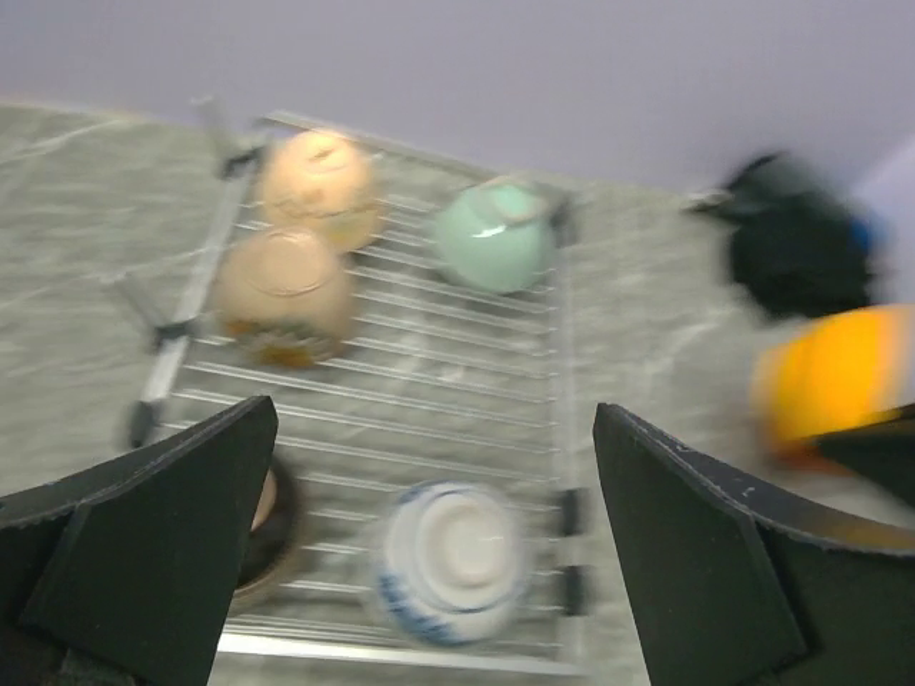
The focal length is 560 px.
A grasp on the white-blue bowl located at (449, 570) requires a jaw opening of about 4 inches.
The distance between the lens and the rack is 20 inches.
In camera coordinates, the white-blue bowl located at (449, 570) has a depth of 13 inches.
